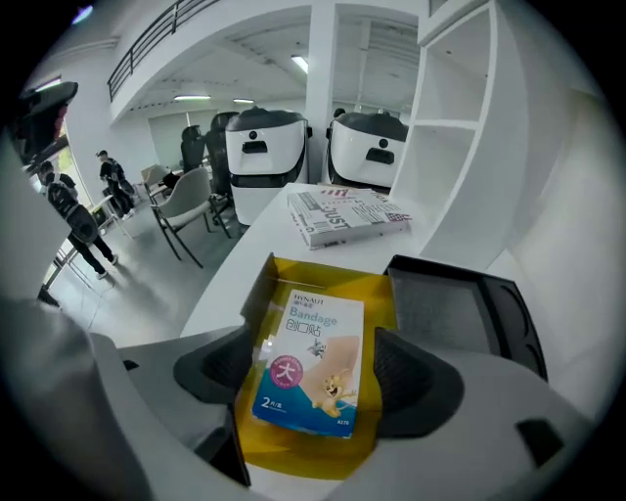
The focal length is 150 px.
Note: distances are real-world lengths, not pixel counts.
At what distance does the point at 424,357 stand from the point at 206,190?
131.3cm

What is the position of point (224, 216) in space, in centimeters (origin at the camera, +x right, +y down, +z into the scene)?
(-118.0, -46.4, 172.6)

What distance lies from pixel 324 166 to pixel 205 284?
136.3cm

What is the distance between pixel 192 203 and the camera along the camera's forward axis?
831 millimetres

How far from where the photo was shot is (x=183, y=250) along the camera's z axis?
130.1 cm

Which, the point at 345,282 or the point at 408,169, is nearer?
the point at 345,282

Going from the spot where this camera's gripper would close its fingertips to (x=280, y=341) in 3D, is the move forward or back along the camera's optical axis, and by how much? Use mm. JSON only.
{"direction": "forward", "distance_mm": 22}

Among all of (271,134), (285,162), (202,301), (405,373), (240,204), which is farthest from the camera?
(240,204)

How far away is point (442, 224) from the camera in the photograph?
7.93 inches

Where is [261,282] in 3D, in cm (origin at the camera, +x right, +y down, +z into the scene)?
(-5.7, 3.2, 15.1)

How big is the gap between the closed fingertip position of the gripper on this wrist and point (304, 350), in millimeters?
45

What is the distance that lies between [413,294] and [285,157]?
38.95 inches

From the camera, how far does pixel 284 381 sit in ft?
0.345

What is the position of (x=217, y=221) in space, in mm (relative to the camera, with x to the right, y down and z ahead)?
(-1178, -372, 1583)

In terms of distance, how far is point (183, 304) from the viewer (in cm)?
92.3

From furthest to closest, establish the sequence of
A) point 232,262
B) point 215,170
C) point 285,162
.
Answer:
point 215,170 > point 285,162 > point 232,262

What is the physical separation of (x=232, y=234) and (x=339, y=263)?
1590 millimetres

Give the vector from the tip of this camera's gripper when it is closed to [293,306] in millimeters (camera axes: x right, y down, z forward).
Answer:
(-16, 8, 50)

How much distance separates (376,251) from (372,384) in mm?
208

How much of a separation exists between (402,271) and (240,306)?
20.6 centimetres

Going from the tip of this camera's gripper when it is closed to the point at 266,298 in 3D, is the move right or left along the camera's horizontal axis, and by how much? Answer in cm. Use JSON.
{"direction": "left", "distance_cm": 5.1}

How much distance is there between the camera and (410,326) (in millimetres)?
110

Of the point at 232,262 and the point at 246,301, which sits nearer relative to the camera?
the point at 246,301

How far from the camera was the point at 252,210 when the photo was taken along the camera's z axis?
106.6cm

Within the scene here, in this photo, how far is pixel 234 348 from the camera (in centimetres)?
6.2

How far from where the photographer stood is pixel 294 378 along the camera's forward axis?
10.8cm
